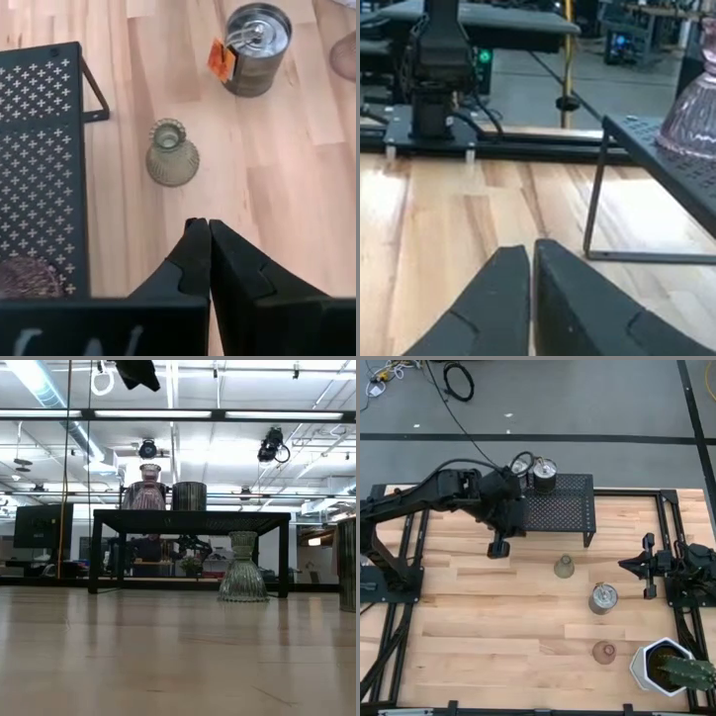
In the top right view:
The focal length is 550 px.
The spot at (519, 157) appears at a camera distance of 78.5 cm.
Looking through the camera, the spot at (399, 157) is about 73.5 cm away.
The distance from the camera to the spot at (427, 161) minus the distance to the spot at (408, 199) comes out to 12.6 cm.
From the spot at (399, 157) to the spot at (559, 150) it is 22.5 cm.
